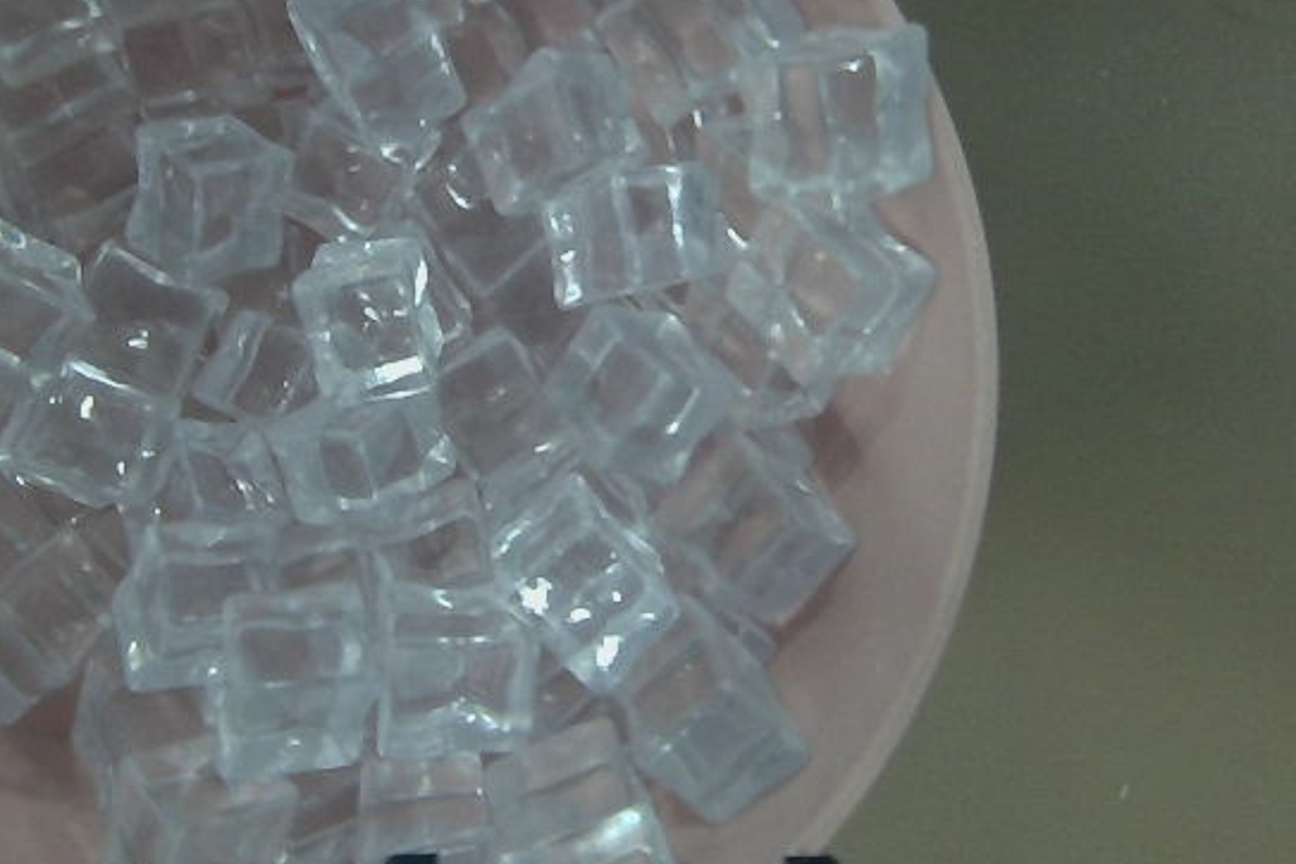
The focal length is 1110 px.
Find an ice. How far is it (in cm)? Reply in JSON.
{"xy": [461, 659], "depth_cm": 18.0}
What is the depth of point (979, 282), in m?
0.167
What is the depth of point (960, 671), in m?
0.264
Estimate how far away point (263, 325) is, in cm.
20.4
